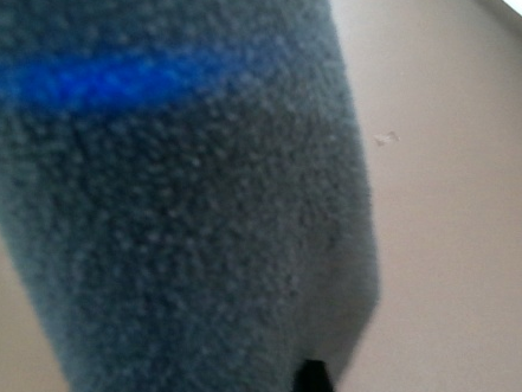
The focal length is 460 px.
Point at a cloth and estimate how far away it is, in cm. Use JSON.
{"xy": [140, 81], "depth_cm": 8.1}
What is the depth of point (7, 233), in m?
0.093
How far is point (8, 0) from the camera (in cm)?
7.2
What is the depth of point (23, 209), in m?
0.088
